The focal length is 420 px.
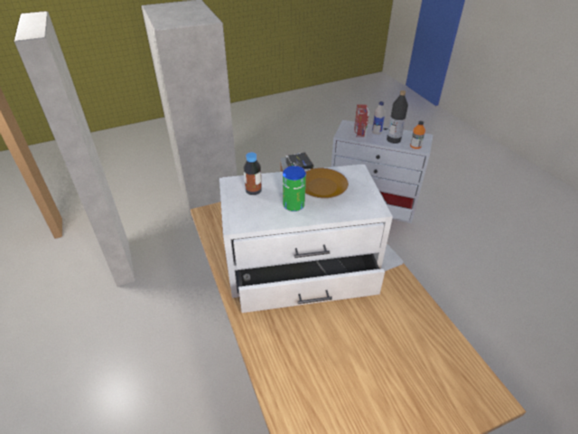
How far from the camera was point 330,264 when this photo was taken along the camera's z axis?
1.405 metres

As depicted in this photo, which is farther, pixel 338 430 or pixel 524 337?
pixel 524 337

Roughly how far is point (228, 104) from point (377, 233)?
1.469 meters

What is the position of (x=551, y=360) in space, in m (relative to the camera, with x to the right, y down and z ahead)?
(1.279, 0.698, 2.040)

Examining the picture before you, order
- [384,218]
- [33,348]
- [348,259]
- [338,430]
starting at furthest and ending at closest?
[33,348], [348,259], [384,218], [338,430]

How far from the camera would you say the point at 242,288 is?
47.32 inches

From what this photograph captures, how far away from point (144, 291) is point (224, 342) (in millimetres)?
580

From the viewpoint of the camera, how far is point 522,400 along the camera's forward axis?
1.889m

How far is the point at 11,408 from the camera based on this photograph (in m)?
1.859

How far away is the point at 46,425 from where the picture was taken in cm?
180.4

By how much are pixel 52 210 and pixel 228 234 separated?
6.430ft

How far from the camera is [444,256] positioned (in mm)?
2560

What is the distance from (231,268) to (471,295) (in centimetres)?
163.9

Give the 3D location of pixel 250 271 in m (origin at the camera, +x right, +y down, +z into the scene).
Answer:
(-0.128, 0.182, 1.391)

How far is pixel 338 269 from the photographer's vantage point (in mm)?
1387

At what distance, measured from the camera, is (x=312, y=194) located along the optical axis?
4.156ft

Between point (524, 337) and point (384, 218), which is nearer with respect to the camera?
point (384, 218)

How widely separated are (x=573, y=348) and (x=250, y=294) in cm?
181.1

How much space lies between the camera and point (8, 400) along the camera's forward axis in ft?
6.177

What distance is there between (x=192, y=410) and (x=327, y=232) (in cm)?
117.2

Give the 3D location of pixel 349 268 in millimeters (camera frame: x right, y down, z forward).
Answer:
(201, 174, 1401)

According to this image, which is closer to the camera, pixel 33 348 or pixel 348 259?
pixel 348 259

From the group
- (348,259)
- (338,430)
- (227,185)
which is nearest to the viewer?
(338,430)
